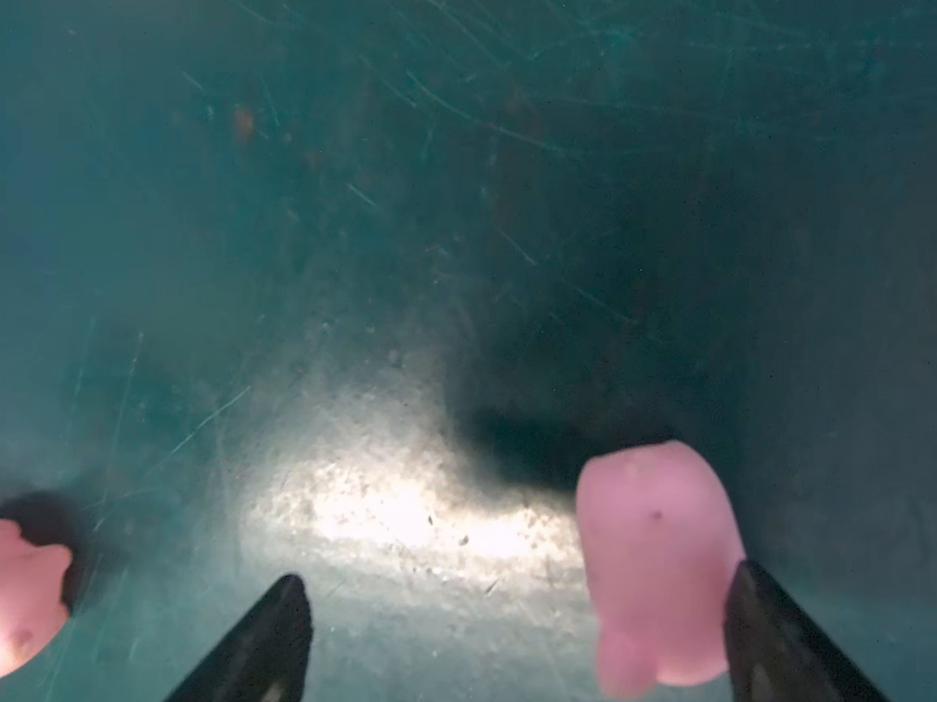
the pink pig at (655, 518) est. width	3 centimeters
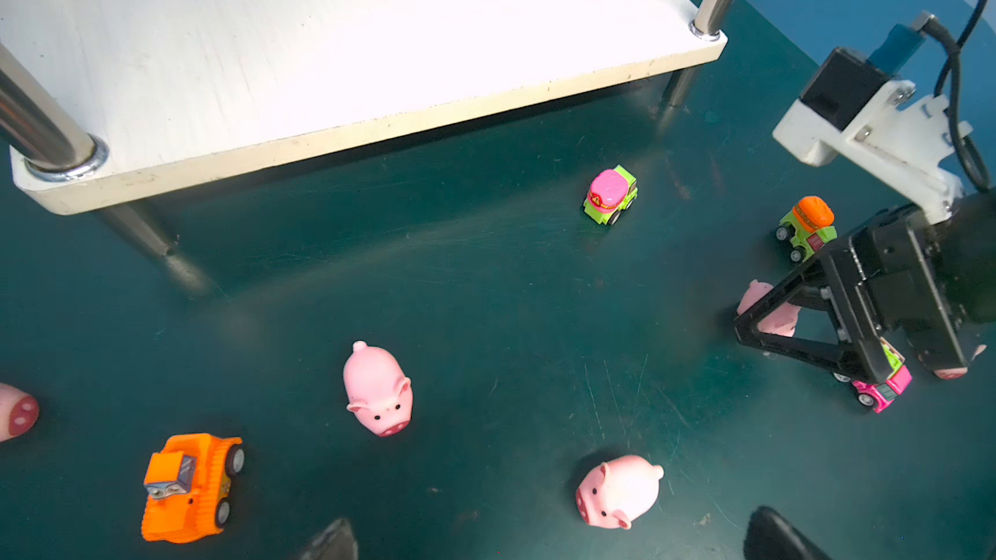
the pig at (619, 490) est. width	4 centimeters
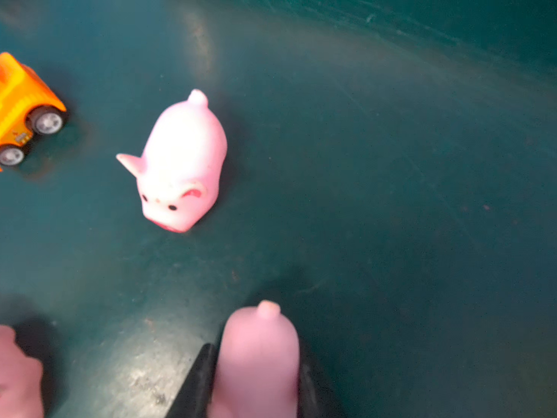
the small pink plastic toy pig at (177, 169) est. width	4 centimeters
